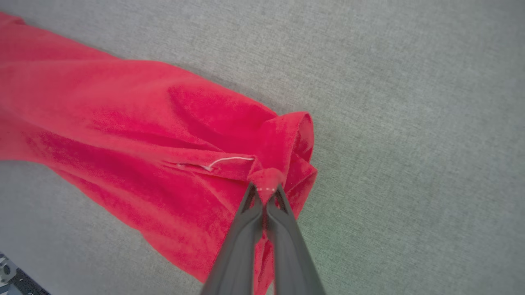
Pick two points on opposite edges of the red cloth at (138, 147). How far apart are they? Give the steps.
Physical span ≈ 12.6 cm
Endpoints: (115, 215), (168, 64)
Span in pixels = √((168 − 115)² + (215 − 64)²) = 160 px
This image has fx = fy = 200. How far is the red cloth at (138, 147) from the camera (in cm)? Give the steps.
Depth = focal length × physical span ÷ span in pixels = 200 × 12.6 ÷ 160 = 15.8 cm
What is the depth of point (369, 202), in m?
0.14
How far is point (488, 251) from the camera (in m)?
0.13
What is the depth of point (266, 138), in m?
0.13
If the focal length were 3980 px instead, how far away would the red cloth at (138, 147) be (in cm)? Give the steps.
Depth = focal length × physical span ÷ span in pixels = 3980 × 12.6 ÷ 160 = 313.4 cm
